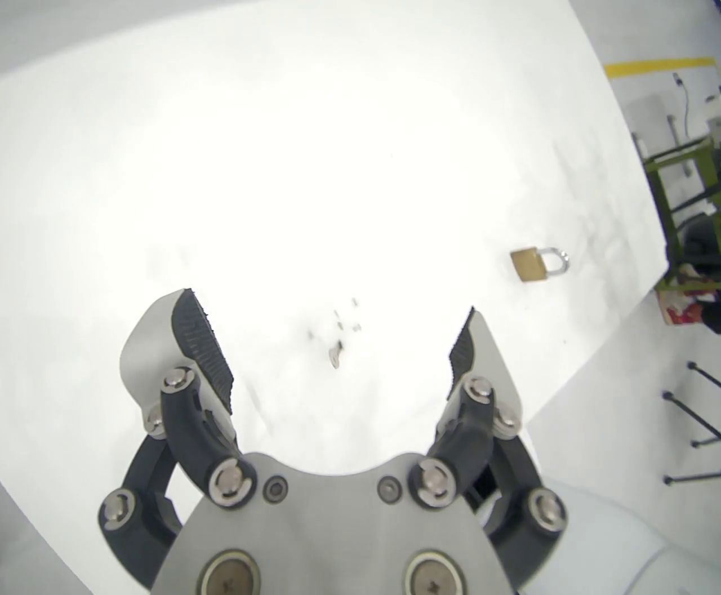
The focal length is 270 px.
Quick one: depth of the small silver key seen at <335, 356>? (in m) 0.268 m
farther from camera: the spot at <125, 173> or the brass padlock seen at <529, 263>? the brass padlock seen at <529, 263>
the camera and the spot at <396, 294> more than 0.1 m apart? yes
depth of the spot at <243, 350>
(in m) 0.240 m
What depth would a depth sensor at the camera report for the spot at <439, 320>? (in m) 0.311 m
